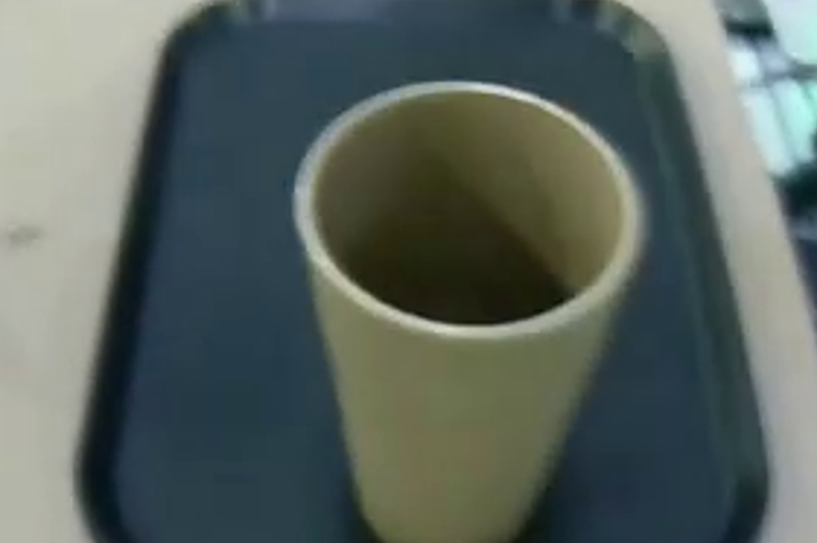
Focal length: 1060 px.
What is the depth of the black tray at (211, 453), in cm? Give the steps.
Physical size ≈ 26.4 cm
Edges: (109, 302), (733, 302)
Size in pixels = 733 - 109 = 624 px
Depth = focal length * physical size / size in pixels = 1060 * 26.4 / 624 = 44.8 cm
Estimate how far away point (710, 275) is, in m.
0.427
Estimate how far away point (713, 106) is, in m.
0.498
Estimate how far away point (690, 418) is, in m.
0.398
